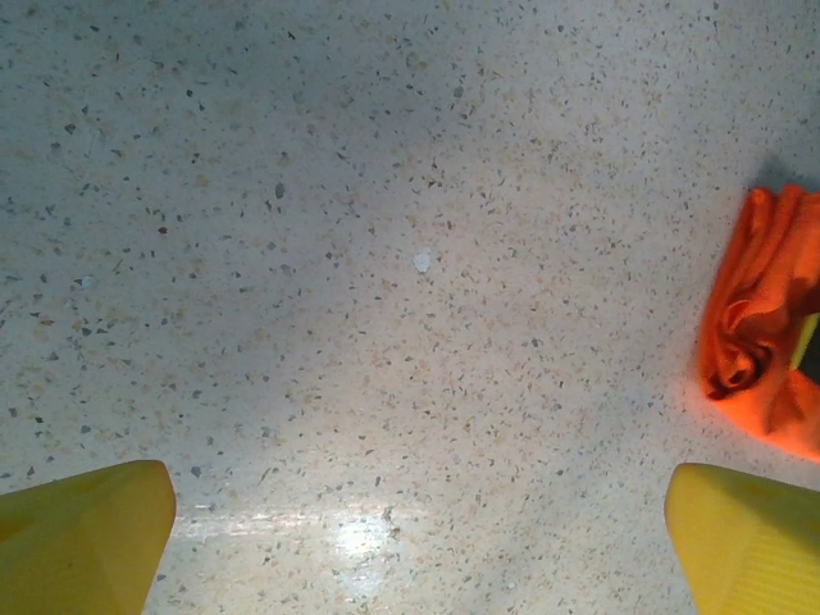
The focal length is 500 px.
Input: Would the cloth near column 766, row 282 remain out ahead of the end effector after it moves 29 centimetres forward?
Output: No
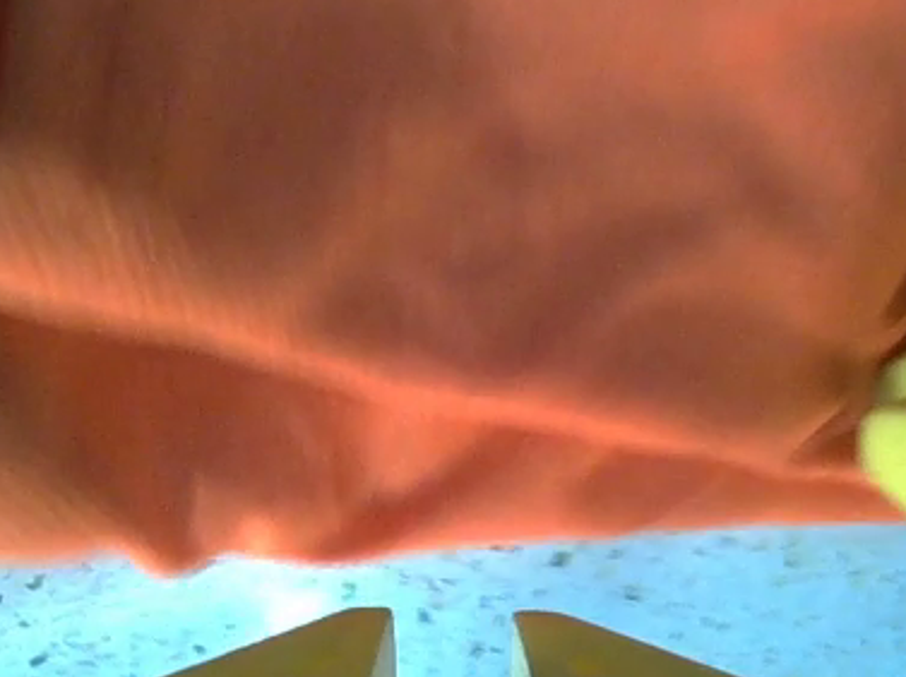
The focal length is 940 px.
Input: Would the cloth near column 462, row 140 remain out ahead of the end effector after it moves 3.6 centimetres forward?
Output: Yes
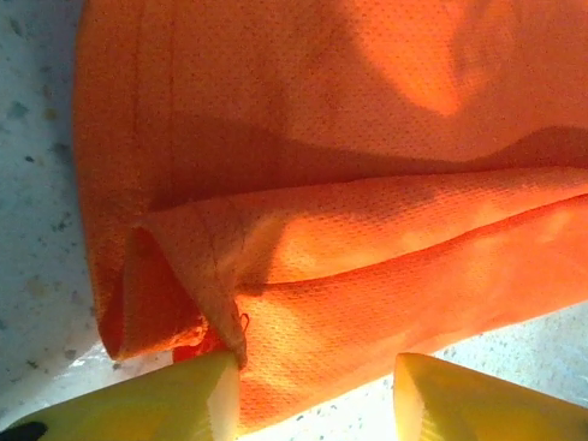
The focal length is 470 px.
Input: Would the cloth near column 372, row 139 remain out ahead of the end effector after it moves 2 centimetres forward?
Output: Yes
